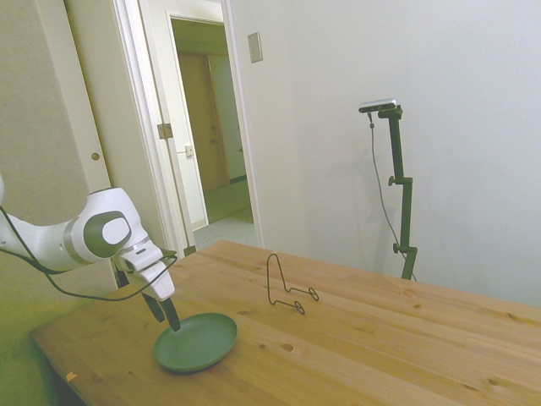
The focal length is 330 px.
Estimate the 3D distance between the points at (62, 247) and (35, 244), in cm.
5.6
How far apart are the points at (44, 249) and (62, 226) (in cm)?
5.1
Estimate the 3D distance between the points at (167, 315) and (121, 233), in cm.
22.0
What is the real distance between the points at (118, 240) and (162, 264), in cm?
10.5
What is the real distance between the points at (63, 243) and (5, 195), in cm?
15.9
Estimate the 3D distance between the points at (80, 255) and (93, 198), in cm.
12.3
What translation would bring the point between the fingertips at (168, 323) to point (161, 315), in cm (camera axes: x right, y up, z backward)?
-2.8, 1.0, -2.9
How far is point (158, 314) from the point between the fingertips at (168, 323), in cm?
4.4
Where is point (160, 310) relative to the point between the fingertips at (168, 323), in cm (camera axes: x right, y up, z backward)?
-3.0, 2.1, -2.8
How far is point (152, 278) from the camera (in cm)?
68.6
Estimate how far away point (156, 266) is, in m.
0.70
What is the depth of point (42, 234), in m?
0.64
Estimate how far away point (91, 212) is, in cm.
64.0
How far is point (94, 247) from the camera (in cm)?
61.0
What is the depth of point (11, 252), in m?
0.60
